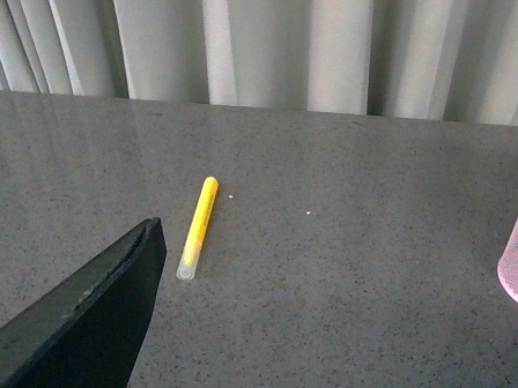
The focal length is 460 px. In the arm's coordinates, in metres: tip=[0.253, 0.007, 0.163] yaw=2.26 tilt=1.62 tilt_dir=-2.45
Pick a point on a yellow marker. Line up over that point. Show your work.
Yellow marker: at (186, 267)
Going straight down, the gripper lands: below the picture
Offset right in the picture ~ -0.106 m
Offset up in the picture ~ 0.233 m
Picture right, in the arm's axes = (cos(yaw), sin(yaw)) = (cos(2.26), sin(2.26)) = (-0.636, 0.772)
Picture up, in the arm's axes = (-sin(yaw), cos(yaw)) = (-0.772, -0.636)
Move = offset right * picture right + offset up * picture up = -0.106 * (-0.636, 0.772) + 0.233 * (-0.772, -0.636) = (-0.112, -0.230) m
New position = tip + move = (0.253, 0.007) + (-0.112, -0.230) = (0.141, -0.223) m
Length of the move = sqrt((-0.112)**2 + (-0.230)**2) = 0.256 m
Lined up already (within 0.02 m)? 0.256 >= 0.02, so no
